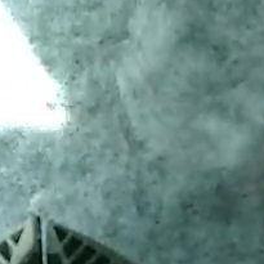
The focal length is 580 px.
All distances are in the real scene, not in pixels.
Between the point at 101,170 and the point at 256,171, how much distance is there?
3.9cm

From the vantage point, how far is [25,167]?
15.4cm

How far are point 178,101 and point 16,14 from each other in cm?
5.4

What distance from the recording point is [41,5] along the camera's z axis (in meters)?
0.162

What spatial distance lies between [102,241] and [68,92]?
0.133 ft

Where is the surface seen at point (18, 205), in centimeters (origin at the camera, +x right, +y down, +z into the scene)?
(-3.0, 2.0, 15.3)

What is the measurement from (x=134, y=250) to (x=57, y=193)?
0.083 ft

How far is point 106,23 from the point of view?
0.512 ft

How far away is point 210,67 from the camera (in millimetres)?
146

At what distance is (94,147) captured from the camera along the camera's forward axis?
0.493 ft

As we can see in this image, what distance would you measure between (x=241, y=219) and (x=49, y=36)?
7.1cm

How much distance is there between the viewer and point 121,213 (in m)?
0.145

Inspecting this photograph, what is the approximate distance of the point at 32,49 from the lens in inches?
6.32

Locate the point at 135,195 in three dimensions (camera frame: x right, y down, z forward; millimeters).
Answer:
(1, 16, 145)

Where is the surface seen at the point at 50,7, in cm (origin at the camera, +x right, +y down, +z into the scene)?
(-2.3, -3.5, 16.1)

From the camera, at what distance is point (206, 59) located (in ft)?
0.482

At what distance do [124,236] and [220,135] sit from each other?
0.034m

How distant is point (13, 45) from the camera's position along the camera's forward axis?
6.39 inches
